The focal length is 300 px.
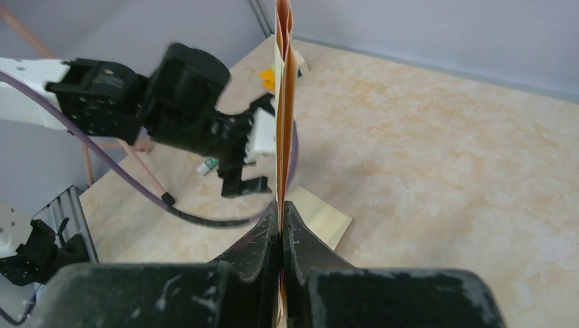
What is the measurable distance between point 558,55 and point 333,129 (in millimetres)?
349

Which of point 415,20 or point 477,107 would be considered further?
point 415,20

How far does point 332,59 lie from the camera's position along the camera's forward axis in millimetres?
703

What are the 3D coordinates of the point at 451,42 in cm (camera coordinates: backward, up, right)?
(-53.1, 22.4, 29.4)

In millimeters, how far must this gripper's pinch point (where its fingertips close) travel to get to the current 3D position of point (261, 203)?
373

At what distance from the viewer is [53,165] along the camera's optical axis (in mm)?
739

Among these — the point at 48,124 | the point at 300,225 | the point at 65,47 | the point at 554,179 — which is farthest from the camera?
the point at 65,47

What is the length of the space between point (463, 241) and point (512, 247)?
0.050 metres

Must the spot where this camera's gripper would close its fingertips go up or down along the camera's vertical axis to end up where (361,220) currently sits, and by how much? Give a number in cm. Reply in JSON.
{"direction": "down", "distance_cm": 5.9}

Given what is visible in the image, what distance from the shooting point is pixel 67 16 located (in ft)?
2.076

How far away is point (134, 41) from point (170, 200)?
43.3 cm

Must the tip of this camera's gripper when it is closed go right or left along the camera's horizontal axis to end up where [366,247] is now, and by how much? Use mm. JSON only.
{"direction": "right", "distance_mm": 109}

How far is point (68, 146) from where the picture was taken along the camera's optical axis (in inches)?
29.23

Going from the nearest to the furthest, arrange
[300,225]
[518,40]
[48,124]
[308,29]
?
[300,225] < [48,124] < [518,40] < [308,29]

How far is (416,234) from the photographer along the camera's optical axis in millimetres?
391

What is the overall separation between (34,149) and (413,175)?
839 millimetres

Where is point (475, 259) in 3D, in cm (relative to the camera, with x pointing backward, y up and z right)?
(-34.9, -11.1, 22.2)

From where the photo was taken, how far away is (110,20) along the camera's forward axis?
2.248ft

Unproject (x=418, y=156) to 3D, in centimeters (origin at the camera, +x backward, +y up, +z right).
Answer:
(-46.0, 1.4, 20.2)

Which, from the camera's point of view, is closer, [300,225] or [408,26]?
[300,225]

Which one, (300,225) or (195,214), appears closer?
(300,225)

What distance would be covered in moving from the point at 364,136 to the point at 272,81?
27.9 centimetres

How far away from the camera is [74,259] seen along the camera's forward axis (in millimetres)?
565

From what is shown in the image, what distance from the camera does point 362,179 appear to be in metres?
0.473

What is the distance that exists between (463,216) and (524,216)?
0.217ft

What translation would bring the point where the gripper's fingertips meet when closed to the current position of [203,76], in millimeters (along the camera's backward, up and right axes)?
(-154, 113, -84)

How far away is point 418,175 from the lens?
0.442 meters
